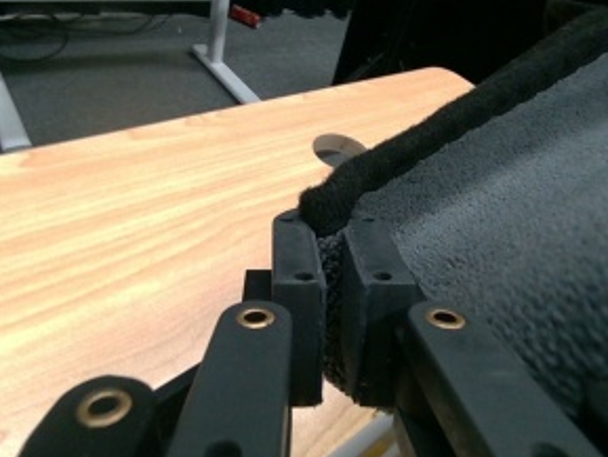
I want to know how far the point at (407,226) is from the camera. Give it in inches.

I'd estimate 5.0in.

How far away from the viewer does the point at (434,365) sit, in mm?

Estimated at 63mm.

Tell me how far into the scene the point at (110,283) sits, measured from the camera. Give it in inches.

Roughly 9.3in from the viewpoint.

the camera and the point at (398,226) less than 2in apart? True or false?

False.

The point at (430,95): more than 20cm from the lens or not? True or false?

True.

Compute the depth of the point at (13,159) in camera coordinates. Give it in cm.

Somewhere near 28.0cm.

